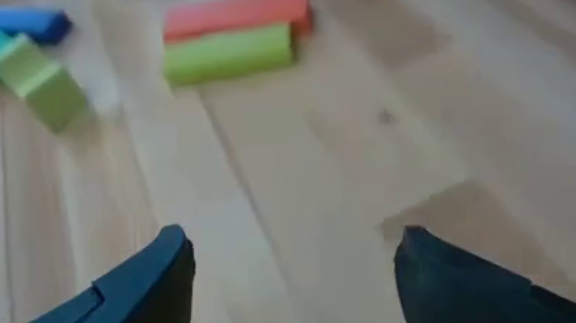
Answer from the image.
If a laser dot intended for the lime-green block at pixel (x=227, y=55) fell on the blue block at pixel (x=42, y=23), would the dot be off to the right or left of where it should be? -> left
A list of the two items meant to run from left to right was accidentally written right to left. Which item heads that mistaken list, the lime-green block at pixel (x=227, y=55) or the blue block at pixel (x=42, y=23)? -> the lime-green block
